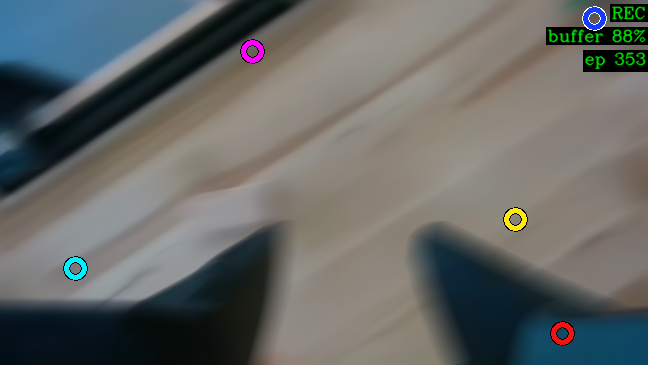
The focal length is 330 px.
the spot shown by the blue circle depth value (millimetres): 252
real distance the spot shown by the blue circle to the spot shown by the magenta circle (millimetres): 268
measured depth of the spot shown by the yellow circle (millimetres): 253
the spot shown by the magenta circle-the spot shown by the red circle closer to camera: spot shown by the red circle
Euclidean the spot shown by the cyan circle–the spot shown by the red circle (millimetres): 327
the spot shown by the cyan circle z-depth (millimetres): 266
